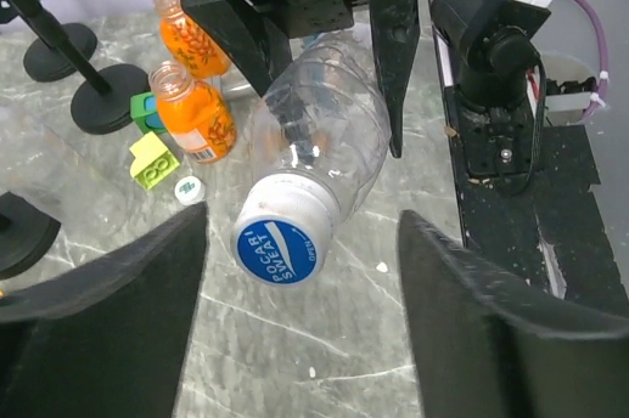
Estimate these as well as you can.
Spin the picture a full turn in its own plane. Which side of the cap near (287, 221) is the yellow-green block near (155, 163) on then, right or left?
left
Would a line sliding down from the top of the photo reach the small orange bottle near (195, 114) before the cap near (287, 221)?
yes
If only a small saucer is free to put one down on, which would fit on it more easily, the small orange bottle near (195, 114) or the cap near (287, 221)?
the cap
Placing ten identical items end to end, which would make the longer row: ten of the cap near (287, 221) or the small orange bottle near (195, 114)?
the small orange bottle
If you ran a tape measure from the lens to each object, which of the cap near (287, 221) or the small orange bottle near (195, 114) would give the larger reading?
the small orange bottle
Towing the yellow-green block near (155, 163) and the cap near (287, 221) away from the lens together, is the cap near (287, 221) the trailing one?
yes
